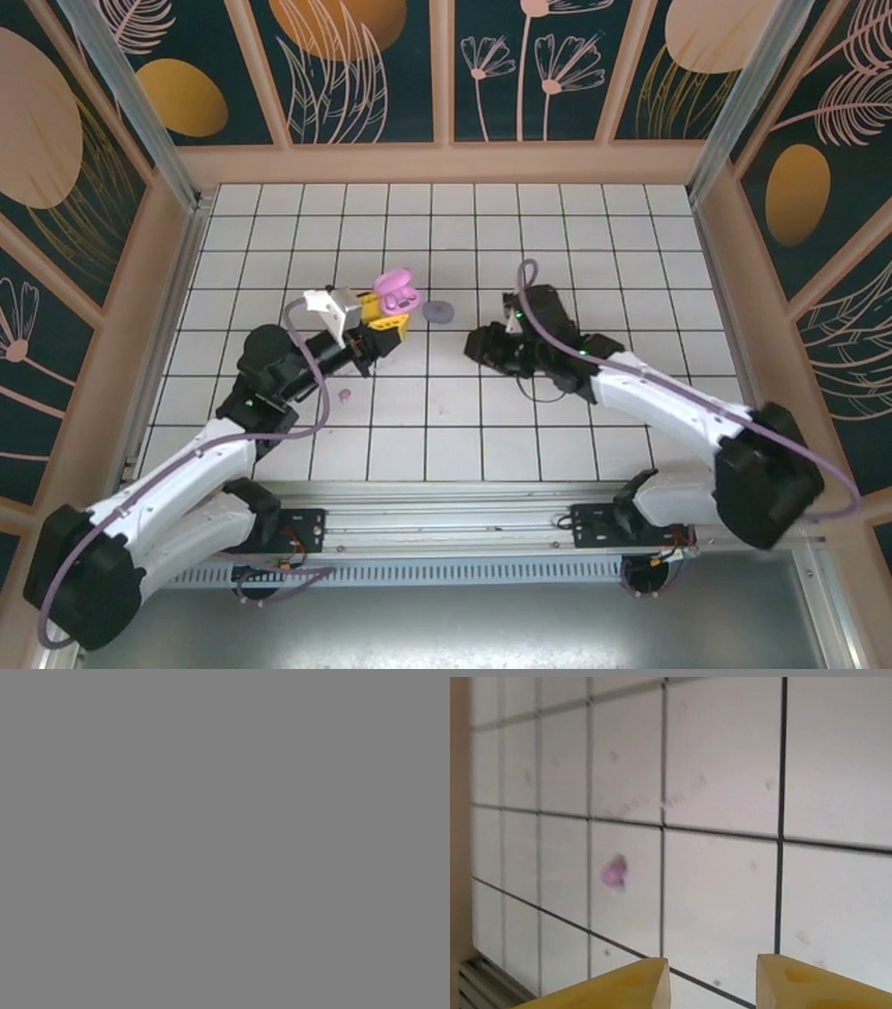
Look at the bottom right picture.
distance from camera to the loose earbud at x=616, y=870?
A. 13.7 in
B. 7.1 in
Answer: A.
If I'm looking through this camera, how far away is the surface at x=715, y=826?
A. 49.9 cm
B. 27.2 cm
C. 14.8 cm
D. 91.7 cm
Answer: B.
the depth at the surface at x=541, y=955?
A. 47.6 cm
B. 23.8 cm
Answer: A.
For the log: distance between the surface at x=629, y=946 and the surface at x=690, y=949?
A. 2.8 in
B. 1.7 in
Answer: A.
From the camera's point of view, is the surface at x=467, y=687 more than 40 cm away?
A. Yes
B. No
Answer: A.
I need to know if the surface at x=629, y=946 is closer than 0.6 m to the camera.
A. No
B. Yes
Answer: B.
